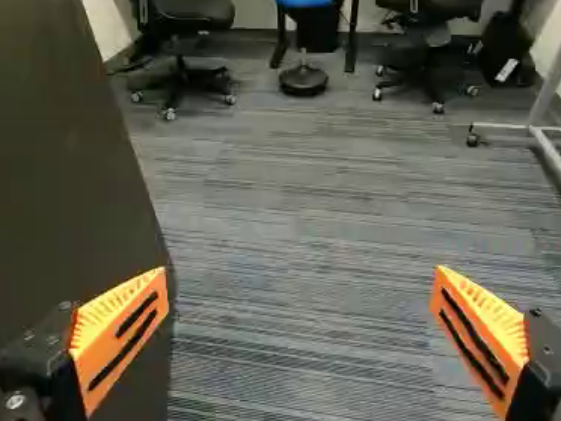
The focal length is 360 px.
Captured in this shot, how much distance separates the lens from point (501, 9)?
251.0 cm

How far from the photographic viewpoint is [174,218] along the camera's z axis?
148.2 cm

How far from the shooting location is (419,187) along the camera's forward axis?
1581mm

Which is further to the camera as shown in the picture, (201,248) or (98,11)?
(98,11)

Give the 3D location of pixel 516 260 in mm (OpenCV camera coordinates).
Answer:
(851, 177, 1272)

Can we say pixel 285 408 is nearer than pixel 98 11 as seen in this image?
Yes

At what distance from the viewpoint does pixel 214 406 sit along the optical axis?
96.8 centimetres

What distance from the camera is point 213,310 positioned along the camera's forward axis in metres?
1.173

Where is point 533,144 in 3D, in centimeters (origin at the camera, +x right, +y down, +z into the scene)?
(130.0, -34.4, 178.6)

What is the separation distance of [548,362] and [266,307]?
1.099m

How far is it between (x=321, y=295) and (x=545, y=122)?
1720 millimetres

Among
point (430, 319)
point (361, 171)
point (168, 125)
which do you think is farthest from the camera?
point (168, 125)

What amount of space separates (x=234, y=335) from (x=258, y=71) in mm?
2004

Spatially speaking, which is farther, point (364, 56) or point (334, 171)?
point (364, 56)

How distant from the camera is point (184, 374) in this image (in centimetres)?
102.9

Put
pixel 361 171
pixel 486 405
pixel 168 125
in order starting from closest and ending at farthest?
pixel 486 405 < pixel 361 171 < pixel 168 125

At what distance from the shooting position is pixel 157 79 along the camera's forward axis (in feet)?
8.116

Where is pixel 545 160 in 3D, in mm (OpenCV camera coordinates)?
(1281, -244, 1681)

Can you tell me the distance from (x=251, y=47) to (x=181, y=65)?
90.9 cm

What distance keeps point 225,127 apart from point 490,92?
1.697 meters

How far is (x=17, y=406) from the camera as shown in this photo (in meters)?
0.106

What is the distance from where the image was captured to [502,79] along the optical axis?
7.324 feet

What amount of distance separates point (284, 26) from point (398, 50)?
908 millimetres
